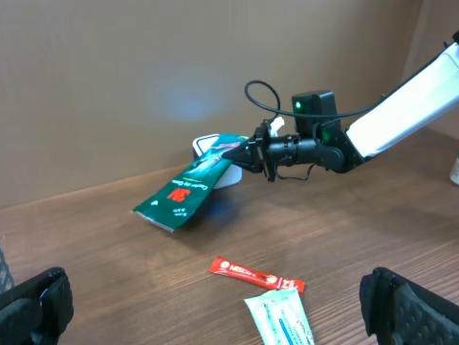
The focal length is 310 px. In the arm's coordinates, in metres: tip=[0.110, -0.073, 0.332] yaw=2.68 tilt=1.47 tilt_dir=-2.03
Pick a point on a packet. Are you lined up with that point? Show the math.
Packet: at (275, 308)
Spot straight below the gripper: below the image
Gap right in the image ~ 0.068 m
Gap up in the image ~ 0.206 m
Image right, in the arm's axes = (cos(yaw), sin(yaw)) = (cos(2.68), sin(2.68)) = (-0.895, 0.445)
Image up, in the arm's axes = (-sin(yaw), cos(yaw)) = (-0.445, -0.895)
Move = gap right * image right + gap up * image up = 0.068 * (-0.895, 0.445) + 0.206 * (-0.445, -0.895) = (-0.153, -0.154) m
Goal = tip + move = (0.110, -0.073) + (-0.153, -0.154) = (-0.043, -0.227) m
Distance to move = sqrt((-0.153)**2 + (-0.154)**2) = 0.217 m
Lined up (within 0.02 m)? 0.217 >= 0.02, so no
